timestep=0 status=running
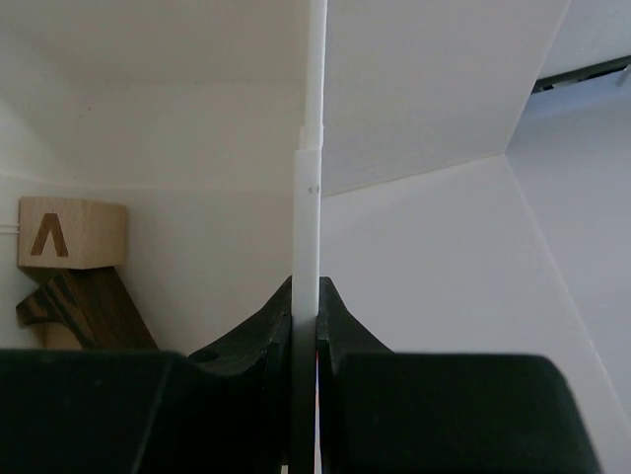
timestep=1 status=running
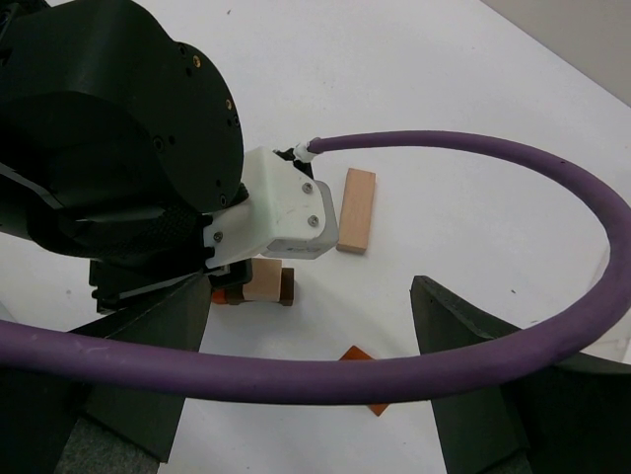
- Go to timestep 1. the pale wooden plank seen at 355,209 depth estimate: 0.40 m.
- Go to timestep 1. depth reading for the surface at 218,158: 0.14 m.
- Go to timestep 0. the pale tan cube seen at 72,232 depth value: 0.17 m.
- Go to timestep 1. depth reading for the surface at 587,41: 0.52 m.
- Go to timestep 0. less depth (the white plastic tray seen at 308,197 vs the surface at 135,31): The white plastic tray seen at 308,197.
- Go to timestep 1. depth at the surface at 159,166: 0.11 m.
